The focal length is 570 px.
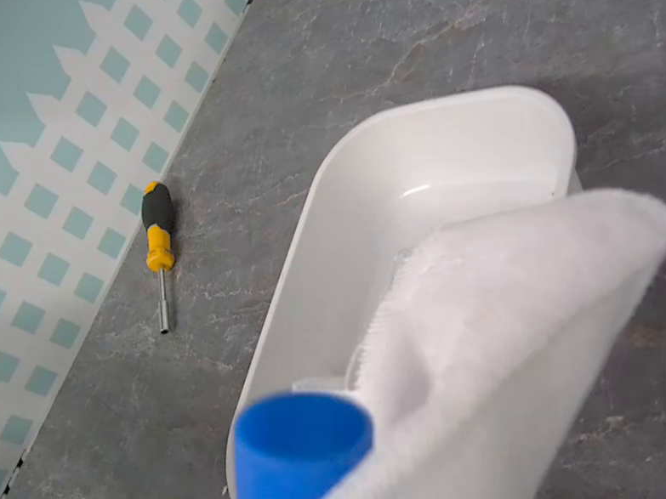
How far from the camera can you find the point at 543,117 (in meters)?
0.304

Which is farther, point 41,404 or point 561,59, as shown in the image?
point 41,404

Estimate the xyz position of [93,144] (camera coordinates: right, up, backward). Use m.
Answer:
(-0.298, 0.121, -0.692)

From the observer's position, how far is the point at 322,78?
21.95 inches

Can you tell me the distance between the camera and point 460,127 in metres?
0.350

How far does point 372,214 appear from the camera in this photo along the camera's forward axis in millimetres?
401

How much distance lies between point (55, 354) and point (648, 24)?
0.672 m

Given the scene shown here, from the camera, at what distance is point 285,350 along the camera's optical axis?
353mm

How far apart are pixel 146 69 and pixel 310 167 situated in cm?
34.8

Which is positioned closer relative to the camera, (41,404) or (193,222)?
(193,222)

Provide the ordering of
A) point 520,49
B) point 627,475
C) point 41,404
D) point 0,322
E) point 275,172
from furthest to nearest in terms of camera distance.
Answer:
point 41,404 → point 0,322 → point 275,172 → point 520,49 → point 627,475

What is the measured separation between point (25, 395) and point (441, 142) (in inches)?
22.88

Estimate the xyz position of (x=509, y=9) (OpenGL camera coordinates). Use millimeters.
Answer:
(129, 165, -442)

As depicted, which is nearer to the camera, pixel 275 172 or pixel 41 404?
pixel 275 172

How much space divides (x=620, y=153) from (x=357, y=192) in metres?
0.156

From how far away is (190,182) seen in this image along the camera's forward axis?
2.063 feet

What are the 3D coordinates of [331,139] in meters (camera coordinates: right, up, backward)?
(-0.004, 0.089, -0.505)

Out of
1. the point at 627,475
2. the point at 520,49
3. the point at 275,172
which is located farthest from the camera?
the point at 275,172

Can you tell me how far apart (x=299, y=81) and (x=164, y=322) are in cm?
26.0

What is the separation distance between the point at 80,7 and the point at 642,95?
0.602 meters

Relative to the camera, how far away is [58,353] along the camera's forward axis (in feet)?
2.249

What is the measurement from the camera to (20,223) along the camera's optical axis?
0.641 meters

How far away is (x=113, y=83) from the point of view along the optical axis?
2.300 feet
